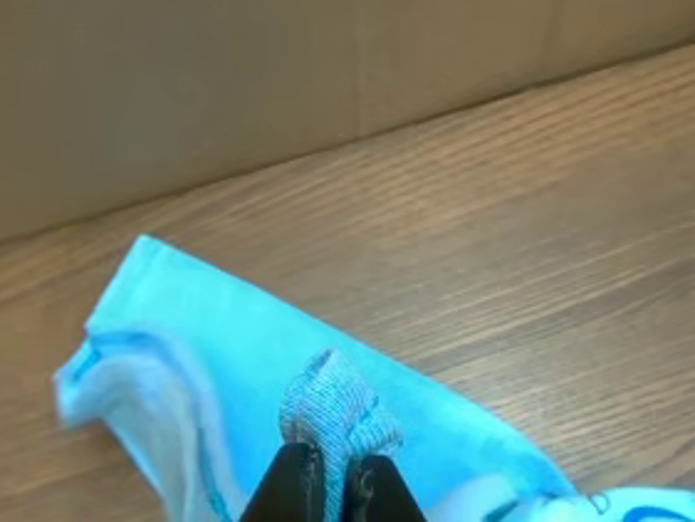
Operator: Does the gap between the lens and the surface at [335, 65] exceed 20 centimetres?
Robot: Yes
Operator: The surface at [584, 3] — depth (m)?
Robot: 0.509
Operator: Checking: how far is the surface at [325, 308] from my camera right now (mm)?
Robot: 518
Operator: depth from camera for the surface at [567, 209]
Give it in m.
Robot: 0.540
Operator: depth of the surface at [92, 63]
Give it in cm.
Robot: 40.6
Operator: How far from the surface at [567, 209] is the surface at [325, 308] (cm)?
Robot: 17.6
